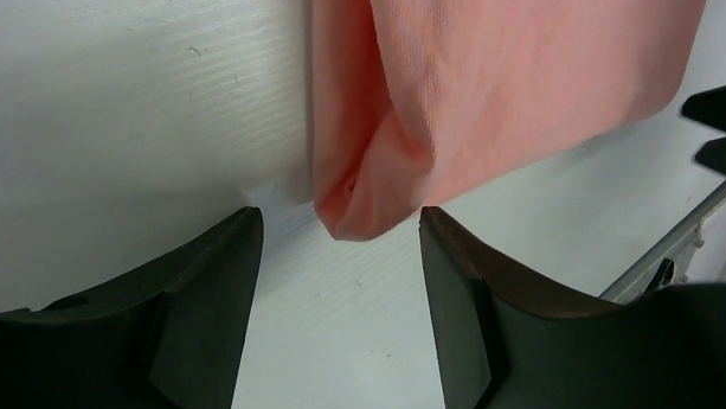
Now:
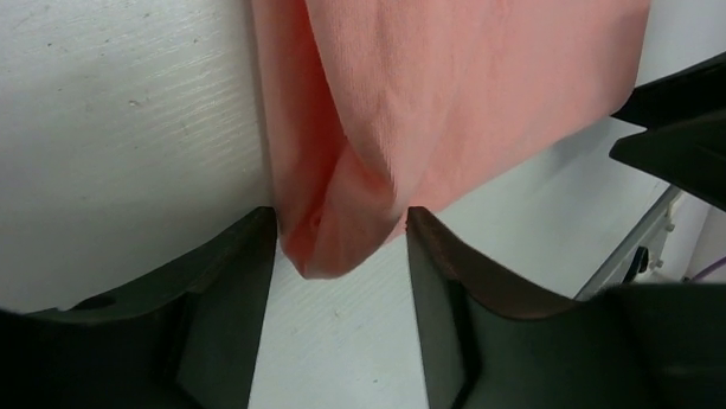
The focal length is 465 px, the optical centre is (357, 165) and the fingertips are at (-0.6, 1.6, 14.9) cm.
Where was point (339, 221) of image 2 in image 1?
[374, 186]
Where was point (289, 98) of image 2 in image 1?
[337, 61]
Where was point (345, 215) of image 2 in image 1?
[380, 180]
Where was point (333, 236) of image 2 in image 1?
[366, 201]
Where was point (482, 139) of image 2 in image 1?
[520, 122]
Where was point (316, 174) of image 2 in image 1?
[356, 140]
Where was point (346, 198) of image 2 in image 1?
[383, 163]
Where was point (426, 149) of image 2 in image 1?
[464, 122]
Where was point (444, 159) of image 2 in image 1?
[481, 137]
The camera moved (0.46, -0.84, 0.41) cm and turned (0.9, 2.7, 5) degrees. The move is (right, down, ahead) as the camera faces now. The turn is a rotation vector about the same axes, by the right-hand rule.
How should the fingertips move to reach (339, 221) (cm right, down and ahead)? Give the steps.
Match in image 1: (374, 186)
Lens distortion: small
Without the rotation = (374, 186) rotated by (-0.9, -2.7, -5) degrees = (354, 193)
Parallax in y = 193 − 221 = -28 px
Pixels from centre = 193 − 165 = 28 px
Depth = (focal length × move down − pixels from centre × move ahead) / parallax = (465 × (-0.84) − 28 × 0.41) / (-28) = (-390.6 − 11.48) / (-28) = -402.08 / (-28) = 14.4 cm
Right of the camera = (x − centre x) × depth / focal length = (339 − 357) × 14.4 / 465 = -0.6 cm
Down from the camera = (y − centre y) × depth / focal length = (221 − 165) × 14.4 / 465 = 1.7 cm
Offset = (right, down, depth) − fingertips = (-0.6, 1.7, 14.4) − (-0.6, 1.6, 14.9) = (0.0, 0.1, -0.5) cm
If I closed now, would that point be between the fingertips? yes
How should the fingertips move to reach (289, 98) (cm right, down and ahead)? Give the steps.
Match in image 1: (337, 61)
Lens distortion: small
Without the rotation = (337, 61) rotated by (-0.9, -2.7, -5) degrees = (306, 71)
Parallax in y = 71 − 98 = -27 px
Pixels from centre = 71 − 165 = -94 px
Depth = (focal length × move down − pixels from centre × move ahead) / parallax = (465 × (-0.84) − (-94) × 0.41) / (-27) = (-390.6 − (-38.54)) / (-27) = -352.06 / (-27) = 13.0 cm
Right of the camera = (x − centre x) × depth / focal length = (289 − 357) × 13.0 / 465 = -1.9 cm
Down from the camera = (y − centre y) × depth / focal length = (98 − 165) × 13.0 / 465 = -1.9 cm
Offset = (right, down, depth) − fingertips = (-1.9, -1.9, 13.0) − (-0.6, 1.6, 14.9) = (-1.3, -3.5, -1.9) cm
If I closed now, would that point be between the fingertips? no
